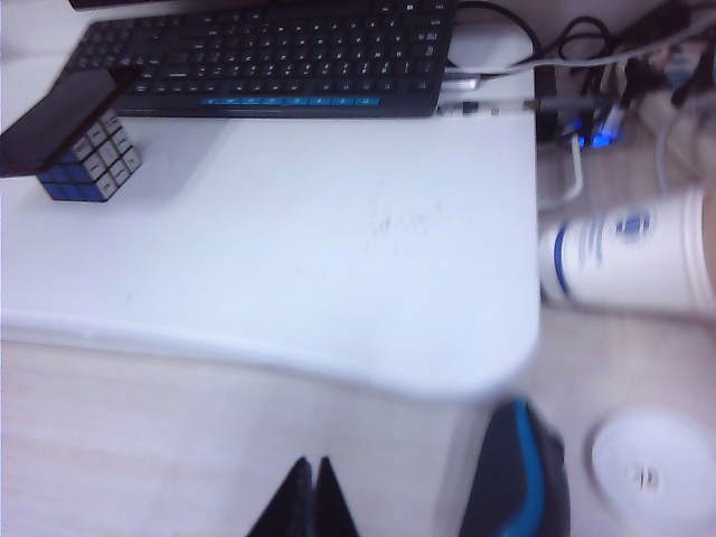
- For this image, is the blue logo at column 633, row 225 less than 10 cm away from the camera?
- No.
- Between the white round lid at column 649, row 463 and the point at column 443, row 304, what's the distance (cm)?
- 13.1 cm.
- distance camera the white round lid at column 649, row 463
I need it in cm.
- 26.0 cm.
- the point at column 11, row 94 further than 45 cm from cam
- Yes.
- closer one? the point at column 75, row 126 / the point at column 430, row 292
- The point at column 430, row 292.
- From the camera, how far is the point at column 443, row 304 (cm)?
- 29.1 cm.
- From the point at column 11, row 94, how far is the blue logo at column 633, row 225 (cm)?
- 71.9 cm.
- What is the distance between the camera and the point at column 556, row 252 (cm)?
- 31.1 cm.
